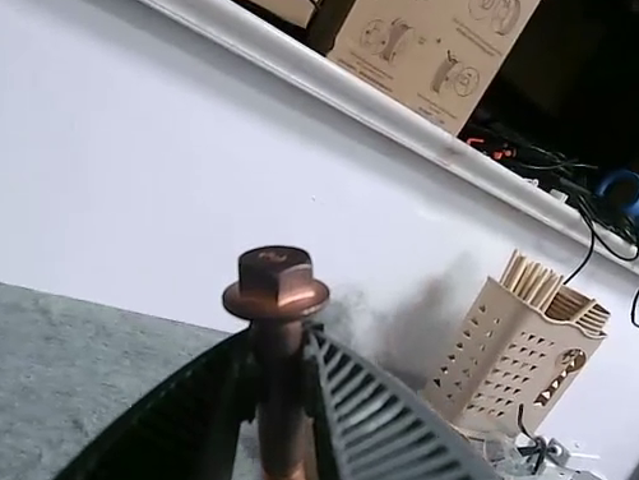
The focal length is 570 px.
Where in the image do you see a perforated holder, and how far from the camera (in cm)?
(517, 351), 62.8 cm

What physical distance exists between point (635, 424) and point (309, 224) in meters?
0.819

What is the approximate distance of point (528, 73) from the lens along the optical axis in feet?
3.126

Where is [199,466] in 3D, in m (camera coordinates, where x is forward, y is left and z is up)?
(0.088, 0.019, -0.035)

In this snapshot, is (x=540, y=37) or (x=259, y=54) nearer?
(x=259, y=54)

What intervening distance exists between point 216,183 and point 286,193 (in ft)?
0.226

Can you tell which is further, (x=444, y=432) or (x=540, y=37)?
(x=540, y=37)

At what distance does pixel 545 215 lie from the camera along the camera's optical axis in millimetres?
700

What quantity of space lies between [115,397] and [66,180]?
16.8 centimetres

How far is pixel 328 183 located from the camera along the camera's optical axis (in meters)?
0.542

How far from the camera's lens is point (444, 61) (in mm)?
525

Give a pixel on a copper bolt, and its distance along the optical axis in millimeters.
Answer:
(276, 331), 122 millimeters

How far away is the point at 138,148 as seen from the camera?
44.3 cm

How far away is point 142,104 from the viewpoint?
16.91 inches

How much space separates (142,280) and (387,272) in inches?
10.45

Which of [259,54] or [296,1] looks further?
[296,1]

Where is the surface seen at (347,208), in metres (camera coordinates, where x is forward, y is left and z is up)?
(0.566, -0.027, 0.031)

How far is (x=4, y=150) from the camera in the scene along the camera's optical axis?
39.8 centimetres

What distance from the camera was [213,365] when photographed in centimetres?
11.6
